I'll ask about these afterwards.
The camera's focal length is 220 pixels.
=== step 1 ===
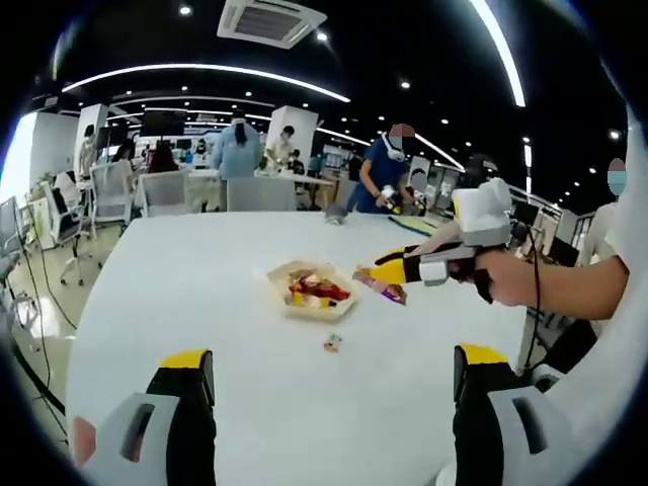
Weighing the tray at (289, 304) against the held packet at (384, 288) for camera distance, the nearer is the held packet.
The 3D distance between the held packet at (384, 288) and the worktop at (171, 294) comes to 42.6 centimetres.
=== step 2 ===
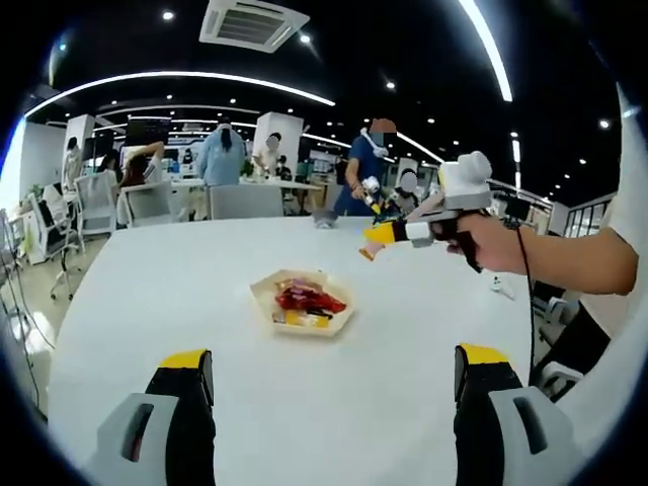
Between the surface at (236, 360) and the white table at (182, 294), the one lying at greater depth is the white table at (182, 294).
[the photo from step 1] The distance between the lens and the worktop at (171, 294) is 36.6 centimetres.
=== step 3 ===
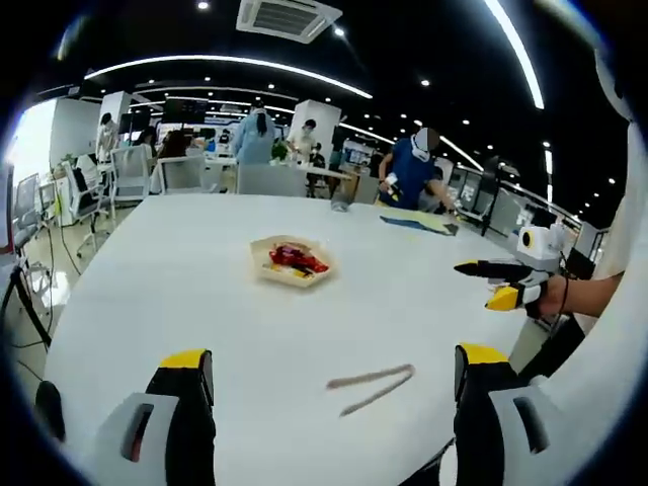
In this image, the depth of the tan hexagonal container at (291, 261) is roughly 48.6 centimetres.
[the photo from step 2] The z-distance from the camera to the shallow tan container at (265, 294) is 42.4 centimetres.
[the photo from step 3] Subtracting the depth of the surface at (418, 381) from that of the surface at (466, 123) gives 319.0 centimetres.
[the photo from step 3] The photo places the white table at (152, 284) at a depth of 32.0 centimetres.
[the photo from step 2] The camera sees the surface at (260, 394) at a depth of 22.4 centimetres.
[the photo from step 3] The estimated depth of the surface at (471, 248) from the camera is 108.0 centimetres.
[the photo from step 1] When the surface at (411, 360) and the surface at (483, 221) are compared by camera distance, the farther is the surface at (411, 360).
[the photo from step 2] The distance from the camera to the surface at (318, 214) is 103.7 centimetres.
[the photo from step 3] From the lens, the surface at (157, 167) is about 128.1 centimetres away.
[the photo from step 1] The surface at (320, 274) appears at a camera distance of 55.2 centimetres.
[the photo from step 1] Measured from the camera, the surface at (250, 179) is 108.0 centimetres away.
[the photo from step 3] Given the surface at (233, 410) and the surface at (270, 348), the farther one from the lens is the surface at (270, 348).
